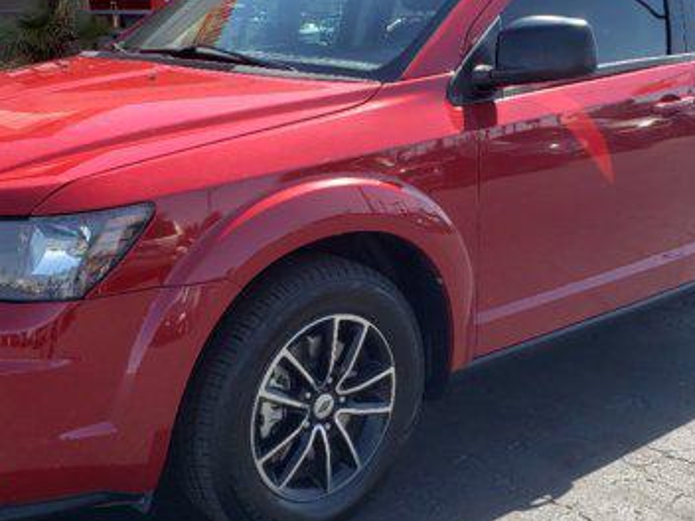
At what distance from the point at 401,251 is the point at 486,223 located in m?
0.32

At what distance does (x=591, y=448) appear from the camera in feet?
11.6

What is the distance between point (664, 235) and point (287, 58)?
167 centimetres

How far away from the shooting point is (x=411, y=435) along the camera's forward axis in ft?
10.9

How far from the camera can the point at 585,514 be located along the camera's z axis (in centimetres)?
307

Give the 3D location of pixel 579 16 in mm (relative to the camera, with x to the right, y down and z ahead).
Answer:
(845, -889, 3478)

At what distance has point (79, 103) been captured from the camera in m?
2.83

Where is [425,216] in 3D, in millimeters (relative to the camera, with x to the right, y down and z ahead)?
(236, -135, 2896)

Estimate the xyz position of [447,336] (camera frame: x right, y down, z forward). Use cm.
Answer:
(32, 25, 313)

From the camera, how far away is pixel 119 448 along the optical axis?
2.40 metres

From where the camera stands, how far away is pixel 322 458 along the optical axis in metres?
2.92

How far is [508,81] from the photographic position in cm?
302

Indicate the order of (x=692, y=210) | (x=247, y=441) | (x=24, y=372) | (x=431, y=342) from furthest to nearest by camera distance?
(x=692, y=210) > (x=431, y=342) > (x=247, y=441) > (x=24, y=372)

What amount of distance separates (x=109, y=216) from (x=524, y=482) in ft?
5.75

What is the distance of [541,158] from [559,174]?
0.35 ft

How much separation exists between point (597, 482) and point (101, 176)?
6.51 feet

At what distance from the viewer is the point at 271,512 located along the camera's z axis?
107 inches

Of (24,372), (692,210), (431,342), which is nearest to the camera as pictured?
(24,372)

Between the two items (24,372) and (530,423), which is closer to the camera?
(24,372)

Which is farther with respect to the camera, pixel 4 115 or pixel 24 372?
pixel 4 115

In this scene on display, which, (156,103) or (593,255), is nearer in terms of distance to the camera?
(156,103)

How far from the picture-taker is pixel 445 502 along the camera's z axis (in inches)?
124

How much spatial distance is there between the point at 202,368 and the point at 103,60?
5.39 ft
